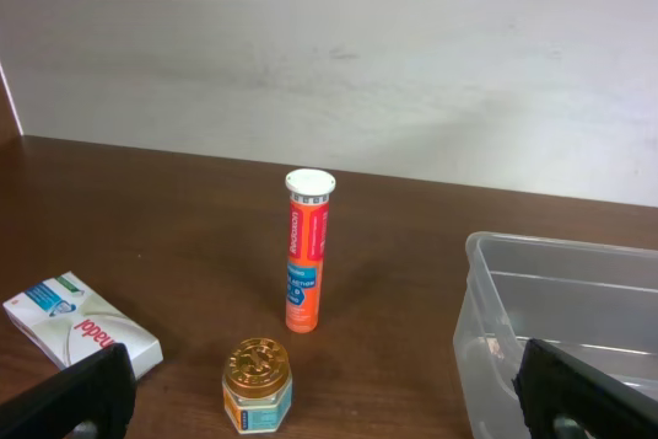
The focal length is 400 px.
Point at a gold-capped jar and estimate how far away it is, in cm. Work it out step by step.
Location: (257, 370)
Edges: (224, 386), (291, 386)
Span in pixels = 291 − 224 = 67 px
Physical span ≈ 4.1 cm
Distance = focal length × physical span / span in pixels = 400 × 4.1 / 67 = 24.5 cm
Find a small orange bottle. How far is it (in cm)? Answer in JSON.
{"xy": [308, 182], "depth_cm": 27.7}
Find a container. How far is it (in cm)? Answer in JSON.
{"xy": [621, 303], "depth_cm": 31.8}
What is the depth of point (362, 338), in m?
0.34
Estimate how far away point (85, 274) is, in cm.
37.5
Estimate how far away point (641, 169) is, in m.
0.59
